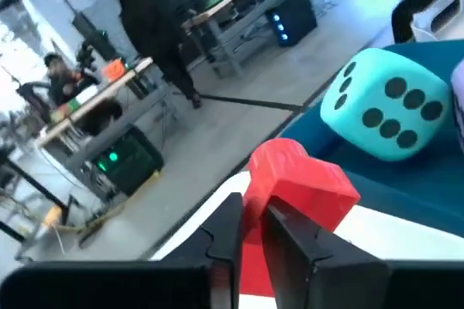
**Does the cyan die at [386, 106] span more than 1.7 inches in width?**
Yes.

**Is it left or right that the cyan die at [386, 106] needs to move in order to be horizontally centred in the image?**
Left.

